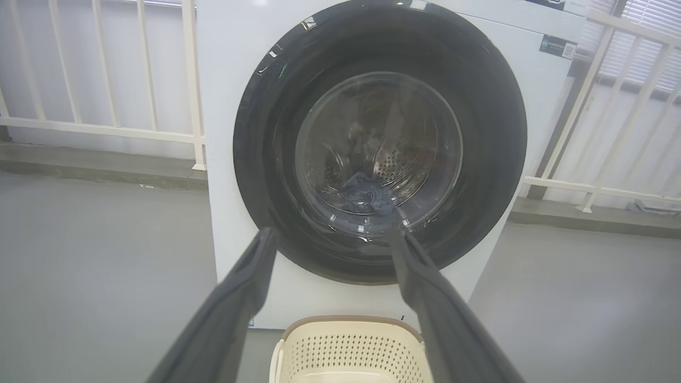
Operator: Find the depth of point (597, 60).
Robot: That's 128.7 cm.
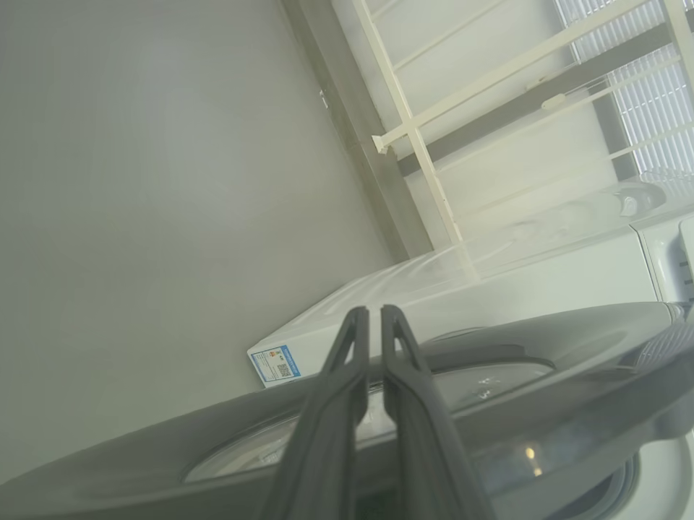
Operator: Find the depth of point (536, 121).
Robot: That's 113.1 cm.
